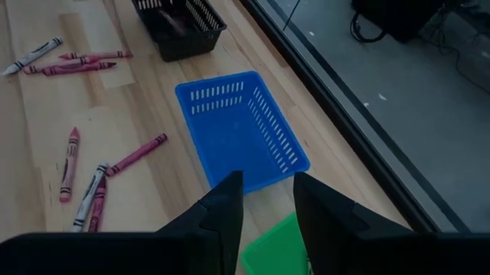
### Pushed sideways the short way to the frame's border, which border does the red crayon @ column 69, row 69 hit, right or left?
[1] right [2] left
[2] left

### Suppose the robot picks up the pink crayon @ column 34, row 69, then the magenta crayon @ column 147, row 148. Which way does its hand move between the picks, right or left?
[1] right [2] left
[1] right

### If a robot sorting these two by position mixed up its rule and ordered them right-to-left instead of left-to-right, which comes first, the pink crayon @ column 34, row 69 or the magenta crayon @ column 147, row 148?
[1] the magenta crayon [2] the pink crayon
[1] the magenta crayon

